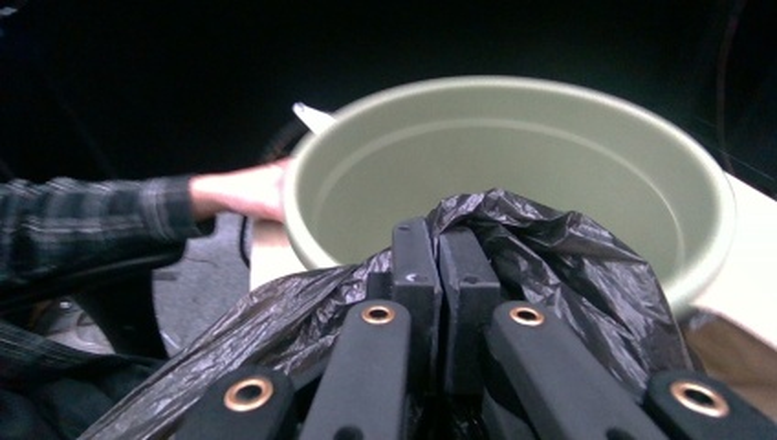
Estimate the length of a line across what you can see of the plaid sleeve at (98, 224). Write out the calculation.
Physical size ≈ 8.8 cm
Endpoints: (90, 184), (107, 261)
Size in pixels = √((107 - 90)² + (261 - 184)²) = 79 px
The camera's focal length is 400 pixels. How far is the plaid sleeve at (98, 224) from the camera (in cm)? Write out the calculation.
Depth = focal length · physical size / size in pixels = 400 · 8.8 / 79 = 44.6 cm
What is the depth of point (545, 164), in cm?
29.4
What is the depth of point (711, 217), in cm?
17.8
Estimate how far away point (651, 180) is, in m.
0.23
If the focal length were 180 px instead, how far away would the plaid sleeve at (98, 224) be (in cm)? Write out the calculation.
Depth = focal length · physical size / size in pixels = 180 · 8.8 / 79 = 20.1 cm
